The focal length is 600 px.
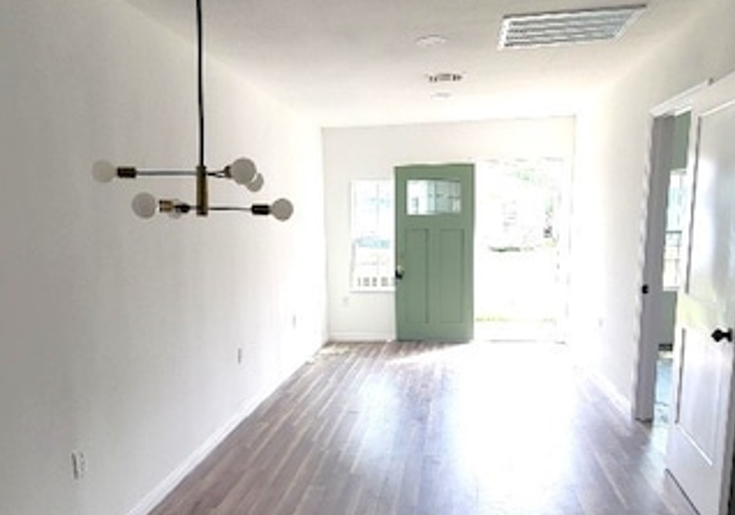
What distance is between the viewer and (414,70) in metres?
4.34

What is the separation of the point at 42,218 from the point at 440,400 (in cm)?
336

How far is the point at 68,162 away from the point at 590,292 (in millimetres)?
4770

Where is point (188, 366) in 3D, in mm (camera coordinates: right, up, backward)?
(-1068, -650, -3468)

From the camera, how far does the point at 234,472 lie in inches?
136

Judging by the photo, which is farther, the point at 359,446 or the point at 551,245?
the point at 551,245

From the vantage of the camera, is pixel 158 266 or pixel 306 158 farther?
pixel 306 158

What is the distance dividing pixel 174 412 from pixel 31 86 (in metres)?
1.85

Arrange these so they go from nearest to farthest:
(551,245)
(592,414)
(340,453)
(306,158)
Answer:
(340,453), (592,414), (306,158), (551,245)

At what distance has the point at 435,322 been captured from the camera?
6.93 meters

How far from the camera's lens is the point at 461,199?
22.3 ft

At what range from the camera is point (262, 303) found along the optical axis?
192 inches

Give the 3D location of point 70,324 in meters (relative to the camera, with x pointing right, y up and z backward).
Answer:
(-1.22, -0.28, -2.39)

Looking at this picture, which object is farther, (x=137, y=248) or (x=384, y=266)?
(x=384, y=266)

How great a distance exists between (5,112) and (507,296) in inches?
279

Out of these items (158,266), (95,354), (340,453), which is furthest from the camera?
(340,453)

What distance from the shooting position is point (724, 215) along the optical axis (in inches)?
109

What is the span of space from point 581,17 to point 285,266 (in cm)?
330

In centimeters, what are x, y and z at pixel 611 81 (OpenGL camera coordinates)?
(199, 143, -505)

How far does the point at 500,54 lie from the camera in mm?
3958

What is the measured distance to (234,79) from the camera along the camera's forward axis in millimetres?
4304

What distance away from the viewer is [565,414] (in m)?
4.41

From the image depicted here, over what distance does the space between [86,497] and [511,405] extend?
125 inches
